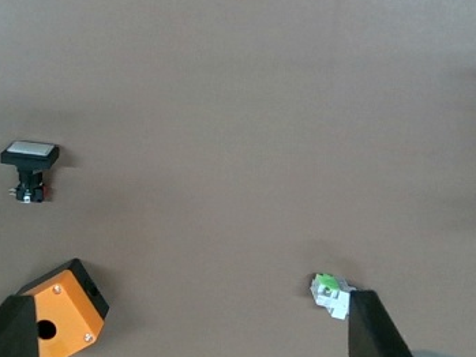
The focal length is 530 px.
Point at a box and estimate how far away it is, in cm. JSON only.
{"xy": [62, 318], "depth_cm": 51.9}
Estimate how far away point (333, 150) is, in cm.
56.8
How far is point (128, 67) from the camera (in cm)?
55.4
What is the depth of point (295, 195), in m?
0.57
